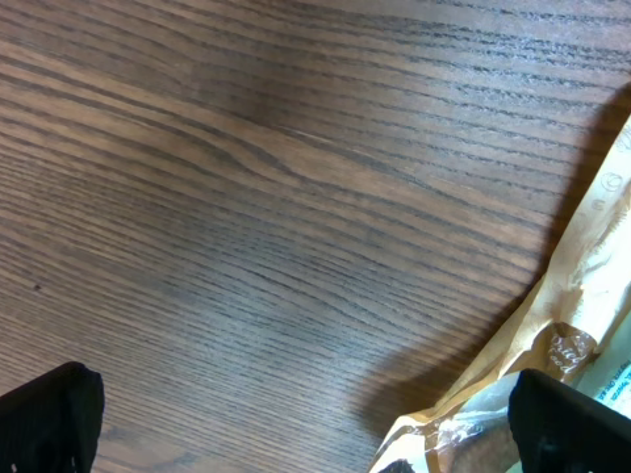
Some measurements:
spatial distance point x=589, y=204 to point x=327, y=384 (cm): 12.0
spatial distance point x=510, y=375 to point x=430, y=413 (cm): 3.8
spatial distance point x=86, y=317 to point x=621, y=355 (cm): 20.2
distance from camera to point x=589, y=204 (cm): 14.3
camera depth of point x=86, y=317 (cm): 18.5
